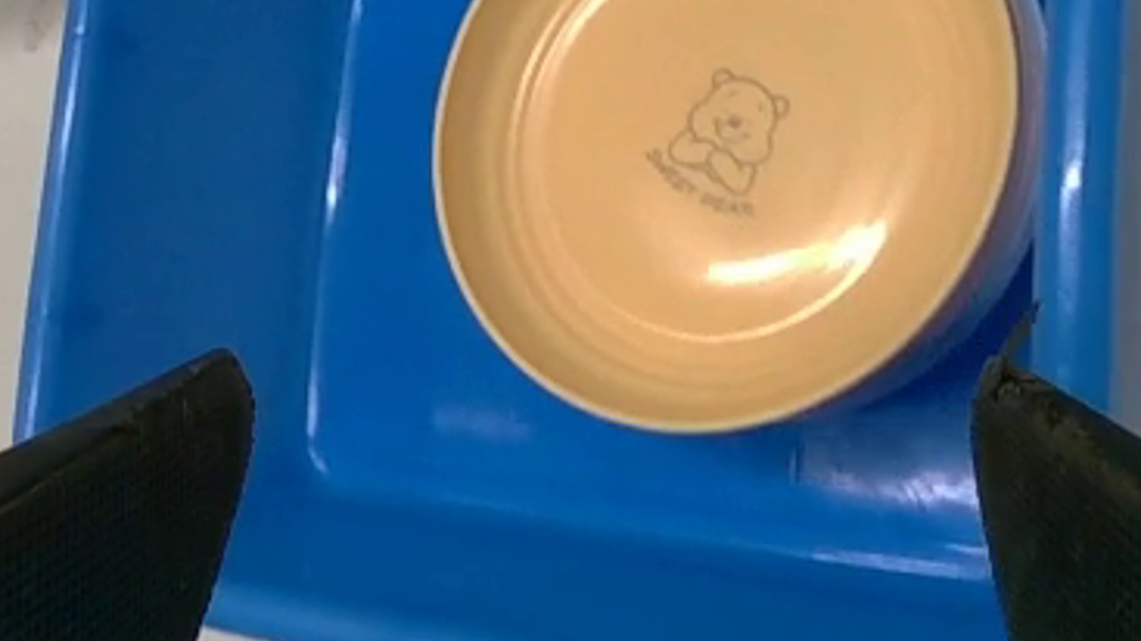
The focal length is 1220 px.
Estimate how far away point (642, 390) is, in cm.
38.6
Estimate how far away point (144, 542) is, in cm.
11.8
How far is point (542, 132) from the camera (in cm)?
42.7
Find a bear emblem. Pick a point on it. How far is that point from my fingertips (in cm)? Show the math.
Where the fingertips would meet: at (608, 378), depth: about 14.9 cm
Bear emblem: at (732, 129), depth: about 40.2 cm
Ahead = object depth - fingertip depth = 40.2 - 14.9 = 25.3 cm
Right of the fingertips: about 3.0 cm
Down from the fingertips: about -5.4 cm
Distance = sqrt(ahead^2 + right^2 + down^2) = sqrt(25.3^2 + 3.0^2 + (-5.4)^2) = 26.0 cm
